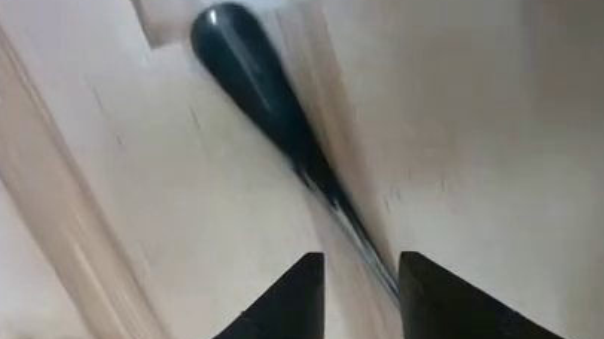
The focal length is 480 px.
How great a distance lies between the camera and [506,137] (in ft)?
0.414

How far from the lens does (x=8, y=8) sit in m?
0.126

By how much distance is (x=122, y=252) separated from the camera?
5.76 inches

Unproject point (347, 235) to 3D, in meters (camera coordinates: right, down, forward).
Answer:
(0.013, 0.019, 0.139)

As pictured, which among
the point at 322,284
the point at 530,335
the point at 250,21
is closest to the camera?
the point at 530,335

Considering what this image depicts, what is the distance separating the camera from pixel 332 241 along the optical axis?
14.0 cm

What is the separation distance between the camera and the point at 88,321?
0.510 ft

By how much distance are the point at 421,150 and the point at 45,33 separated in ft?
0.332

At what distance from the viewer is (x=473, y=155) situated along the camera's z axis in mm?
129

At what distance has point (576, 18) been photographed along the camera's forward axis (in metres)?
0.116

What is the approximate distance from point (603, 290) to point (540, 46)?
0.251ft

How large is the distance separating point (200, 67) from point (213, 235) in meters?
0.048

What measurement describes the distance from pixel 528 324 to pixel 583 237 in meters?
0.078

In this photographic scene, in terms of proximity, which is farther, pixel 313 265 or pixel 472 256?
pixel 472 256

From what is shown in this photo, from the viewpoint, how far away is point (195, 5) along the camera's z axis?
12.2 cm

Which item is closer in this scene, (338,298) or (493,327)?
(493,327)

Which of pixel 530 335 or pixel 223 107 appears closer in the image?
pixel 530 335

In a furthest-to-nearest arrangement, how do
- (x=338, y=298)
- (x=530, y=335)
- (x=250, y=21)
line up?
(x=338, y=298)
(x=250, y=21)
(x=530, y=335)

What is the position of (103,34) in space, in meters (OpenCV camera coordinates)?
(-0.050, -0.034, 0.126)

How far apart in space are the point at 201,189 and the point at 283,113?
3.2 cm

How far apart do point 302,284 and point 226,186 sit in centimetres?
5.8

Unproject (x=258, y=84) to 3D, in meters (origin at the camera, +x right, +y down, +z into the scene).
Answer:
(-0.011, -0.022, 0.126)

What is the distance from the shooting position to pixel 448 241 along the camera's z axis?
0.451 ft
